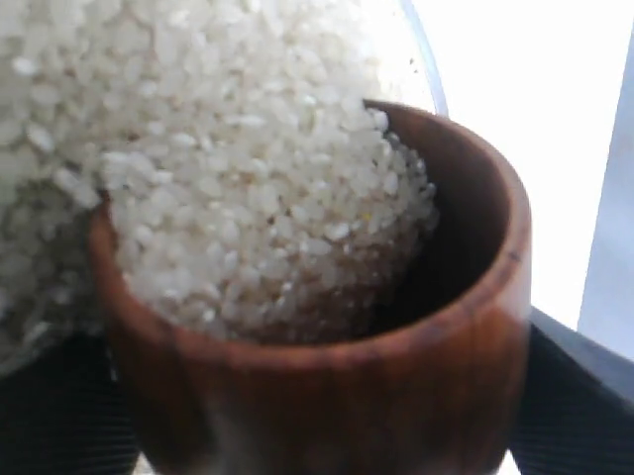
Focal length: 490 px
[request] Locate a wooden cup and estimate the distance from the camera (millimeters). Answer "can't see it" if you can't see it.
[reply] (347,397), 60 mm
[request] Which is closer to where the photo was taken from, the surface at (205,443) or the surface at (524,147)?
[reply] The surface at (205,443) is nearer.
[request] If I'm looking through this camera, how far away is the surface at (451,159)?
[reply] It's roughly 101 mm from the lens.
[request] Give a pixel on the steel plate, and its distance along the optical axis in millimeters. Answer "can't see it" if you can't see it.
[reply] can't see it
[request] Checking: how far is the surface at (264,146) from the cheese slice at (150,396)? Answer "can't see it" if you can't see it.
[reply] can't see it
